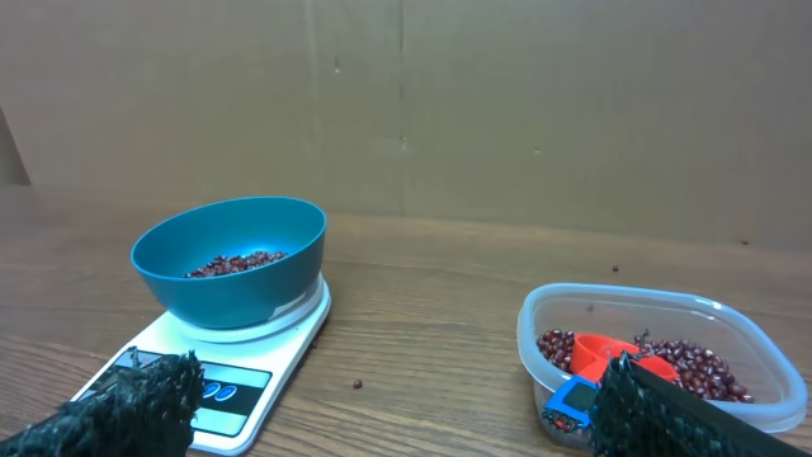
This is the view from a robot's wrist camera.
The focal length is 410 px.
Of the blue bowl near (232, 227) and the orange scoop, the one with less distance to the fingertips is the orange scoop.
